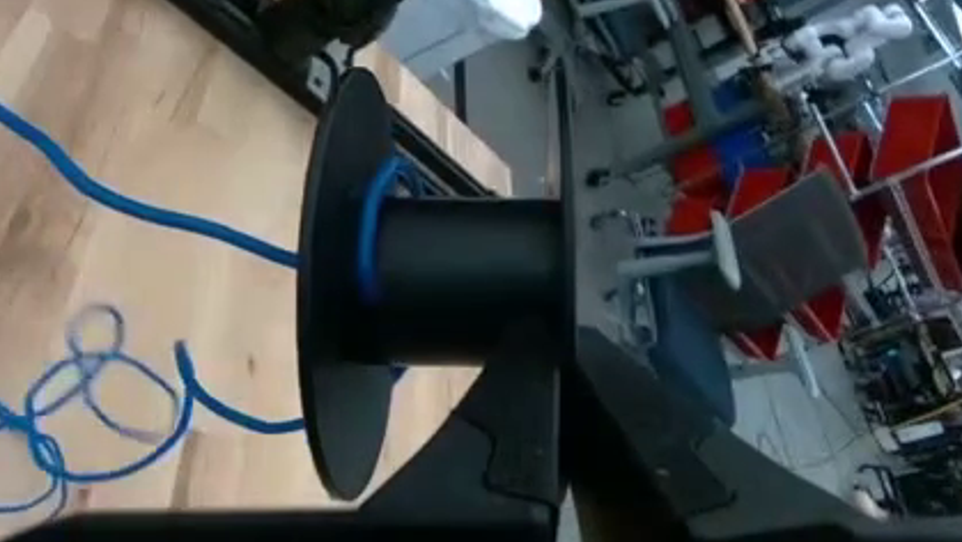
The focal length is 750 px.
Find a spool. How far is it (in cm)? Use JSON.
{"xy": [469, 281], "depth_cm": 11.6}
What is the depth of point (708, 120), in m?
3.563
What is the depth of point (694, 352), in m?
2.246
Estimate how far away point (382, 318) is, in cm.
11.9
